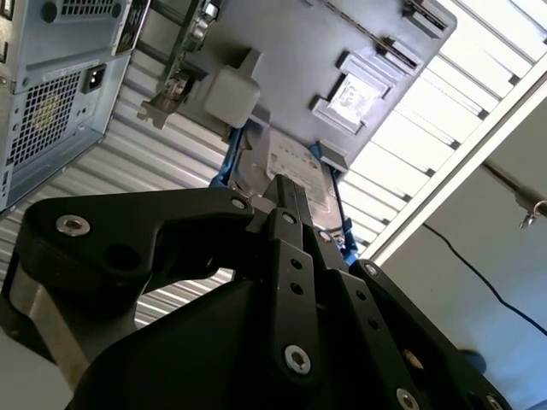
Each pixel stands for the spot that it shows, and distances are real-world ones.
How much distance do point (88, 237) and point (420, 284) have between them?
1.668 m

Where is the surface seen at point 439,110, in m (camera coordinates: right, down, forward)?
(0.174, -0.098, 0.350)

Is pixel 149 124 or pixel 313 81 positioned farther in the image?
pixel 149 124

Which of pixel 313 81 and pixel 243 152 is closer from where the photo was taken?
pixel 243 152

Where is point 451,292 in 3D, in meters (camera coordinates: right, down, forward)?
(0.833, 0.411, 1.560)

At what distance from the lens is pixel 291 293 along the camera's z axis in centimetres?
7.8

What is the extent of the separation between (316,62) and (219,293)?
292 mm

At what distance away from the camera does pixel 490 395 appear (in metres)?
0.077

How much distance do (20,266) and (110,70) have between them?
30.5 centimetres

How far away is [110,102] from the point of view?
1.106 ft

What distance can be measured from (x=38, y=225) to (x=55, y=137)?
0.883 feet

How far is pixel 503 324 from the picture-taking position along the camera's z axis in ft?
5.560

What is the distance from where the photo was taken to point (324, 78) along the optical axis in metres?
0.328

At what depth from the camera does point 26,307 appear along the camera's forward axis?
0.071m

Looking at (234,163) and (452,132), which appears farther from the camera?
(452,132)

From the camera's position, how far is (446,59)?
0.325 m

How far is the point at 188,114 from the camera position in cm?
35.3

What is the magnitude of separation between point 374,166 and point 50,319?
363 millimetres

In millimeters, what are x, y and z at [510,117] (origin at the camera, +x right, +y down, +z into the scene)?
(251, -92, 352)

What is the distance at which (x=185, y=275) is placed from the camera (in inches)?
3.85

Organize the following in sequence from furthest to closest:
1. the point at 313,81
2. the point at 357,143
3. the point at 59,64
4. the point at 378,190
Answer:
the point at 378,190, the point at 357,143, the point at 313,81, the point at 59,64

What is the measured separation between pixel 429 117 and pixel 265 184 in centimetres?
21.4

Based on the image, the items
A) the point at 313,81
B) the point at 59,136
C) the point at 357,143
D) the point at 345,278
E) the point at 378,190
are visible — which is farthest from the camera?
the point at 378,190
